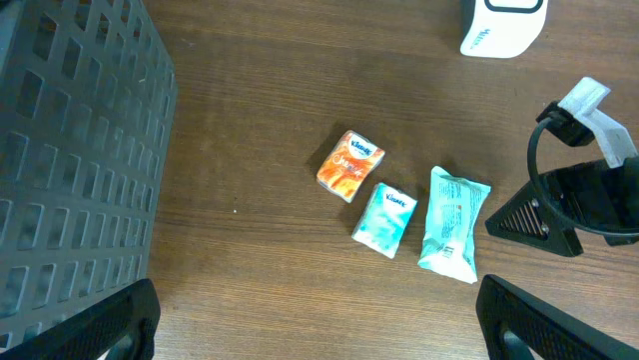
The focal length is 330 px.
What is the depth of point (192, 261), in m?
0.393
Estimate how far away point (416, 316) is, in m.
0.388
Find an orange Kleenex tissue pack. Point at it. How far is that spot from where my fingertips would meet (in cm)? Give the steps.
Where the fingertips would meet: pixel (317, 296), depth ≈ 9.5 cm
Orange Kleenex tissue pack: pixel (353, 159), depth ≈ 39.8 cm
Forward = object depth - fingertip depth = 39.8 - 9.5 = 30.3 cm
Right of the fingertips ≈ 4.2 cm
Down from the fingertips ≈ -6.0 cm
Total distance = sqrt(forward^2 + right^2 + down^2) = sqrt(30.3^2 + 4.2^2 + (-6.0)^2) = 31.2 cm
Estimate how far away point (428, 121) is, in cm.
43.8
